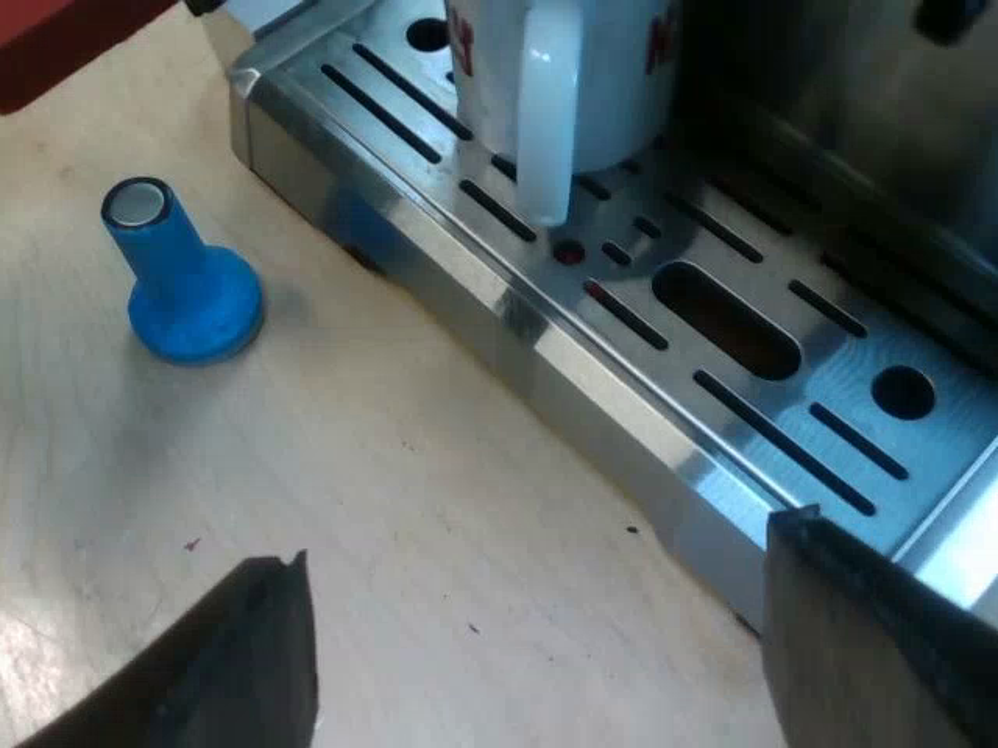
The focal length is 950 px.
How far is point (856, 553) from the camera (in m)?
0.10
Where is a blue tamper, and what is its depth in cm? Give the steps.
Location: (181, 279)
Edge pixels: (101, 212), (242, 347)
Span in the image = sqrt((242 - 101)**2 + (347 - 212)**2) = 195 px
True span ~ 7.2 cm
Depth = focal length * true span / span in the image = 950 * 7.2 / 195 = 35.1 cm
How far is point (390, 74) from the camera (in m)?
0.37
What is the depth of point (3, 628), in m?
0.33
